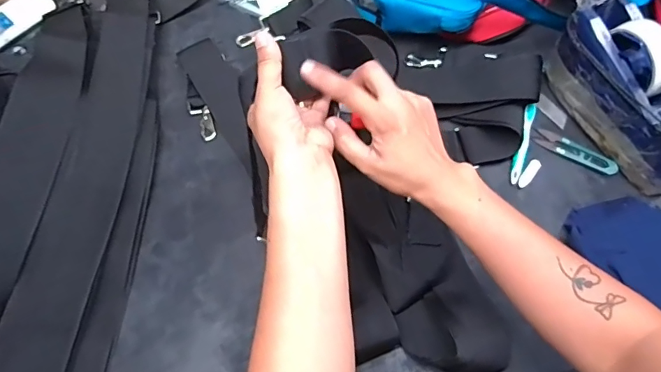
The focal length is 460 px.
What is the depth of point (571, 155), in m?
0.54
